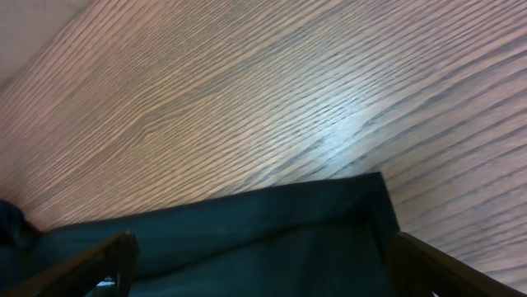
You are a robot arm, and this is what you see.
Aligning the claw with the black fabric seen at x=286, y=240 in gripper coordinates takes 2.0 cm right and 8.6 cm down.
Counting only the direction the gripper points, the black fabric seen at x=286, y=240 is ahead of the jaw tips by 9.3 cm.
